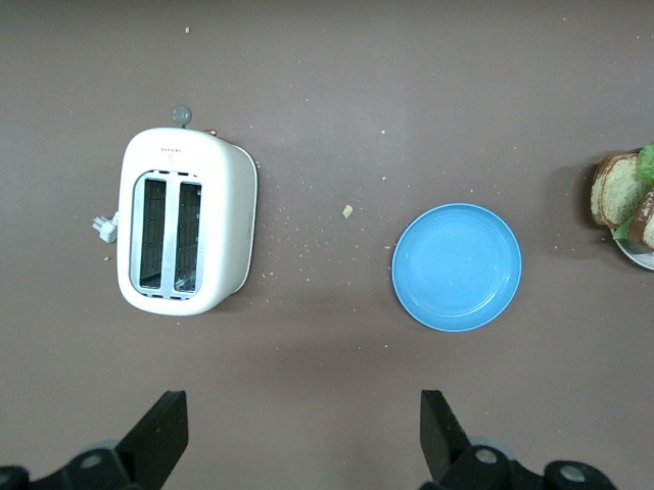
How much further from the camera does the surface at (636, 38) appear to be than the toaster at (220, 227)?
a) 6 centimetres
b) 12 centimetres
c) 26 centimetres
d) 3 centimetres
b
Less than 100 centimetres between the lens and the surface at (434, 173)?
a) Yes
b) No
a
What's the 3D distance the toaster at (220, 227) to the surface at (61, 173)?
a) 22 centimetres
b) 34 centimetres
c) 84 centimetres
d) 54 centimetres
b
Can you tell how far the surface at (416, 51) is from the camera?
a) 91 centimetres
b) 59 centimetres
b
